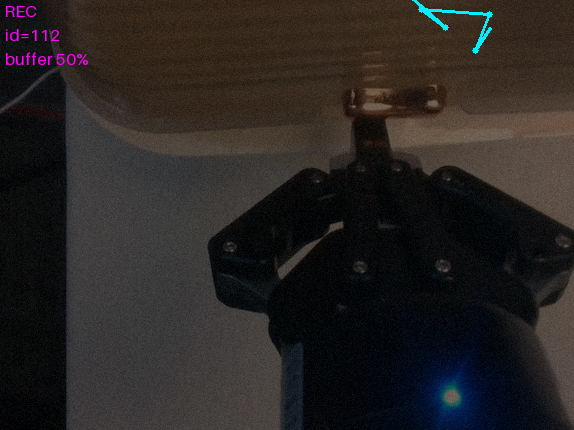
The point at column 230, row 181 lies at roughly 49 cm from the camera.
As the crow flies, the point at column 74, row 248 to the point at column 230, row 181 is 17 cm.
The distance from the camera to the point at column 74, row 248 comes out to 52 cm.
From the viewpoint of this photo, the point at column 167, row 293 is 52 cm away.
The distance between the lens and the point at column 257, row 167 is 48 cm.
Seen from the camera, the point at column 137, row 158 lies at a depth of 49 cm.
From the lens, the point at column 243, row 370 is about 54 cm away.
